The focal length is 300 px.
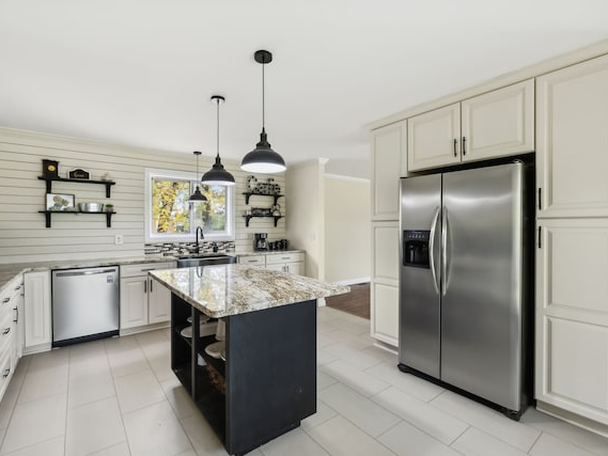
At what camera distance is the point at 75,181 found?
11.7 feet

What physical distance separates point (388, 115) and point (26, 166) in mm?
4105

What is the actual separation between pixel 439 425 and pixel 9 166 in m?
4.87

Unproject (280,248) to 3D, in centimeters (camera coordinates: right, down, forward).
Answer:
(-43, 37, 540)

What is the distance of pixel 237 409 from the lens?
1713 millimetres

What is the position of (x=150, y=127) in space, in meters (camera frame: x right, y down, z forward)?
(-1.71, -1.11, 3.27)

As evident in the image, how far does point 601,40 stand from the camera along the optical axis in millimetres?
1861

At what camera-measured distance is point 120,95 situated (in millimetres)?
2477

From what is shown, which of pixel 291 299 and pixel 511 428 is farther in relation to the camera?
pixel 511 428

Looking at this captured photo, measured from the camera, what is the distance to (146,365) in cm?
286

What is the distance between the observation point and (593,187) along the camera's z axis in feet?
6.43

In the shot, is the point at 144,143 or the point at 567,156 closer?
the point at 567,156

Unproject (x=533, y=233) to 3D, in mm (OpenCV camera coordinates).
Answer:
(1692, 39, 2270)

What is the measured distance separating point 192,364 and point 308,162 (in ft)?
12.1

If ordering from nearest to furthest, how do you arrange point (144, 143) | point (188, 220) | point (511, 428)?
1. point (511, 428)
2. point (144, 143)
3. point (188, 220)

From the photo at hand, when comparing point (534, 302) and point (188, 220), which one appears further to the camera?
point (188, 220)

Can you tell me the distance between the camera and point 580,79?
1994 mm

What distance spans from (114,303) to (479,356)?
3.73m

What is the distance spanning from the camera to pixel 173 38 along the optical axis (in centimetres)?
176

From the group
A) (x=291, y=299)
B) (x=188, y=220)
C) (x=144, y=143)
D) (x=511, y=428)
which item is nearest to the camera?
(x=291, y=299)

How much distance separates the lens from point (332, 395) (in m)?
2.41

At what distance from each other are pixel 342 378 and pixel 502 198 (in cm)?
195

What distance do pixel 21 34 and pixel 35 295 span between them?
2518mm
